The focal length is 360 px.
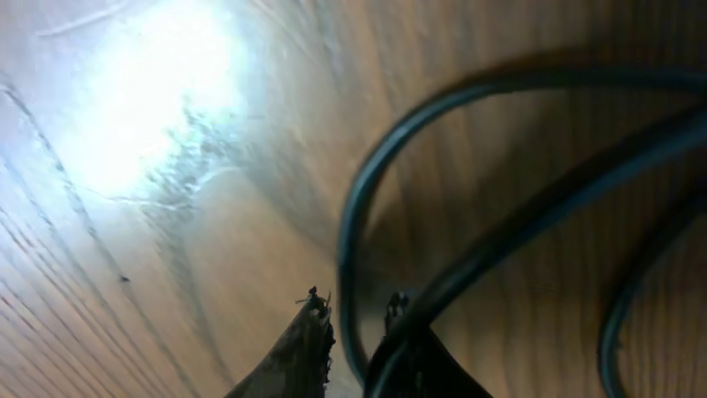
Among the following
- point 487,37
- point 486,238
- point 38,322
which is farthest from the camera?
point 38,322

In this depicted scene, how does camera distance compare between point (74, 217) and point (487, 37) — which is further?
point (74, 217)

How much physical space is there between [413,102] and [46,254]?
0.12m

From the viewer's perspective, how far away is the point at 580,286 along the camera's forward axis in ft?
0.34

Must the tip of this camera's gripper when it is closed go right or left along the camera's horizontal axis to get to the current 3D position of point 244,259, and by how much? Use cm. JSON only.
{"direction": "left", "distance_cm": 3.0}

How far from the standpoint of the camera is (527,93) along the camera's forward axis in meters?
0.08

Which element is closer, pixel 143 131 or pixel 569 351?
pixel 143 131

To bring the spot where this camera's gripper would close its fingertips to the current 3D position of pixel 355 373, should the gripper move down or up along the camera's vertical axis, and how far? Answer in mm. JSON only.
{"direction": "down", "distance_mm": 25}

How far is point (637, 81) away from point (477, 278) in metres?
0.06

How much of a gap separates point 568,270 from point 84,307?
0.15 meters

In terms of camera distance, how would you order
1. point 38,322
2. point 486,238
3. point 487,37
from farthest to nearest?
point 38,322 → point 486,238 → point 487,37

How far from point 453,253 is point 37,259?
0.12 metres

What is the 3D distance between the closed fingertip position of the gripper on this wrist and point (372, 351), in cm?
2.8

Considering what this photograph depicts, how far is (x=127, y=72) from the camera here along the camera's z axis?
82 millimetres

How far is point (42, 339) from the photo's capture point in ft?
0.40

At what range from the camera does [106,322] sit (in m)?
0.12

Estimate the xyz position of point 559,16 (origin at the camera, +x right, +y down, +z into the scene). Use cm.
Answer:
(4.3, -3.7, 7.3)

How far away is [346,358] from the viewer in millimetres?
120

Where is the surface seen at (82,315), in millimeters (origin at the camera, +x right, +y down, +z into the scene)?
(-88, 39, 116)

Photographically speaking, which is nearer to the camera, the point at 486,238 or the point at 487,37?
the point at 487,37

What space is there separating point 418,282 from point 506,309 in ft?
0.09

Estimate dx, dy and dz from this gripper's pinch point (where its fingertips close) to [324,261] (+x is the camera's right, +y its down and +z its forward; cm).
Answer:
(-0.7, -1.7, 0.8)

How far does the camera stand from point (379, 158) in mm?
88

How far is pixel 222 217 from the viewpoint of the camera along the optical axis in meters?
0.10

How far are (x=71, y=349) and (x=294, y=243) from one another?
94 mm

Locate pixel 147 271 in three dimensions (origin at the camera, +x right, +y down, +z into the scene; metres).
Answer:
(-0.061, 0.022, 0.107)

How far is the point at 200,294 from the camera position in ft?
0.36
